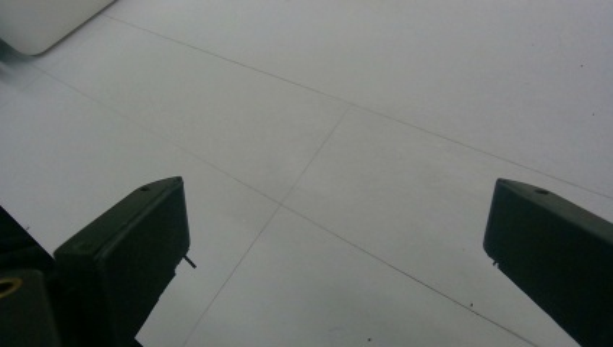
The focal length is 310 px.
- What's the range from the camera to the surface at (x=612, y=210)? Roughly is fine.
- 17 cm.
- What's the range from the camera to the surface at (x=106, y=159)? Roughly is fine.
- 25 cm.
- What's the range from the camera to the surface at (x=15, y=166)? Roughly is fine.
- 26 cm.
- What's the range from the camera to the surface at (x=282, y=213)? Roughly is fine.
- 20 cm.
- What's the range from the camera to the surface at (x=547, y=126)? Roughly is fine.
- 20 cm.
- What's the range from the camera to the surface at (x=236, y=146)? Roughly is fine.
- 23 cm.
